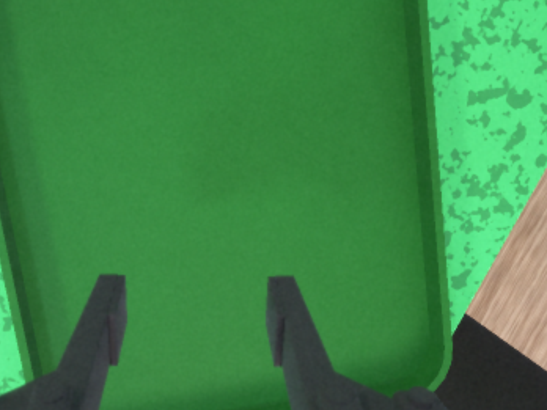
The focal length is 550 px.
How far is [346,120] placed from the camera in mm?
213

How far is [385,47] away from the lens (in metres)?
0.211

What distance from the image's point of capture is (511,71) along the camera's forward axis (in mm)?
226

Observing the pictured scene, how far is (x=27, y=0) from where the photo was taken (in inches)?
7.10

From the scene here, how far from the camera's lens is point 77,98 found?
0.191 meters

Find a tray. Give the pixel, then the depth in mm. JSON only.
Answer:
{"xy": [205, 140], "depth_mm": 203}

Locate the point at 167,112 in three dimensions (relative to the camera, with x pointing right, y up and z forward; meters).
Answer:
(-0.039, 0.034, 0.198)

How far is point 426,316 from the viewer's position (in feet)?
0.777

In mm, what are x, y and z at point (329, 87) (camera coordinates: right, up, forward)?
(21, 44, 209)

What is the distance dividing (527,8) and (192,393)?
7.87 inches

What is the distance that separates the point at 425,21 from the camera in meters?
0.200

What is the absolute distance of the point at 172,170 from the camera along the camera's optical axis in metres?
0.203

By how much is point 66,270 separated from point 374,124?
13.0cm
